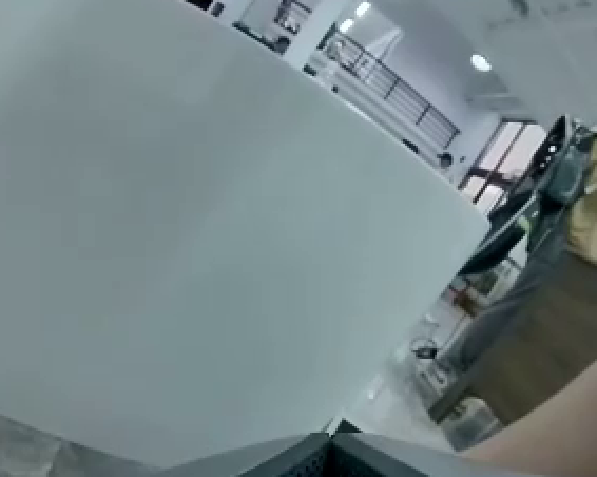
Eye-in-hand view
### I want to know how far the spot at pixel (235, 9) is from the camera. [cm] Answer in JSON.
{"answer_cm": 323.5}

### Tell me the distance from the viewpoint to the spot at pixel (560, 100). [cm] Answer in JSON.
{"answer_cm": 295.9}

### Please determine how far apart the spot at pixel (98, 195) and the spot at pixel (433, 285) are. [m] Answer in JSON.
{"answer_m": 0.381}

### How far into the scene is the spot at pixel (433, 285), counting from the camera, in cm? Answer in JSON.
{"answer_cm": 37.7}

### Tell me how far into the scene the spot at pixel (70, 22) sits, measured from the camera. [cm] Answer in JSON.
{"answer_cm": 21.2}

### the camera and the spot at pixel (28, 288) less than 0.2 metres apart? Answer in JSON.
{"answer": false}

